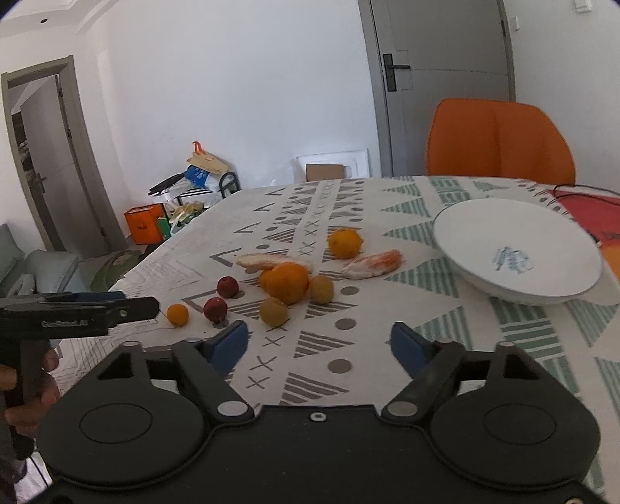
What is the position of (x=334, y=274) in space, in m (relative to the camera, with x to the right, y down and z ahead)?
(0.018, 0.020, 0.319)

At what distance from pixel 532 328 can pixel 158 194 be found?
2.24 m

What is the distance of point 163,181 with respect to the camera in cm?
197.1

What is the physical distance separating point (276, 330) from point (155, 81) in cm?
227.7

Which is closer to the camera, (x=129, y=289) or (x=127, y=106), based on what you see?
(x=129, y=289)

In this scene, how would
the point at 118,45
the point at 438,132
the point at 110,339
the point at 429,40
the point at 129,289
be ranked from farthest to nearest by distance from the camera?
the point at 118,45 → the point at 429,40 → the point at 438,132 → the point at 129,289 → the point at 110,339

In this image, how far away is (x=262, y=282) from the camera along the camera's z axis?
30.7 cm

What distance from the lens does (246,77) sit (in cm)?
155.3

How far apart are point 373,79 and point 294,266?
1561mm

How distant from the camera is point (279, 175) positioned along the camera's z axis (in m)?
1.71

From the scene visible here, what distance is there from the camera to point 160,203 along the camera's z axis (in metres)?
2.10

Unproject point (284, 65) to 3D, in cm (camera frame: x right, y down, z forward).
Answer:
(-20.9, -115.9, 147.6)

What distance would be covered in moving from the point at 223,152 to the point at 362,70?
1.08m

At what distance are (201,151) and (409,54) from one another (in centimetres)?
151.4

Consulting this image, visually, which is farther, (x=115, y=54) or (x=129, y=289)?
(x=115, y=54)

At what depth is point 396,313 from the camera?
252mm

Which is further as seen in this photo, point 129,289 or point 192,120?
point 192,120

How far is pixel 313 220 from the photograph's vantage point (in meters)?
0.42

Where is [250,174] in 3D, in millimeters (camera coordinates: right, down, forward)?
(-471, -569, 1926)

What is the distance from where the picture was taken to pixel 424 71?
1.32 meters

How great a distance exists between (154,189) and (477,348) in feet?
7.35

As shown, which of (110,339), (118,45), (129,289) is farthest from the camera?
(118,45)

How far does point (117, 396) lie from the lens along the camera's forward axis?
5.1 centimetres
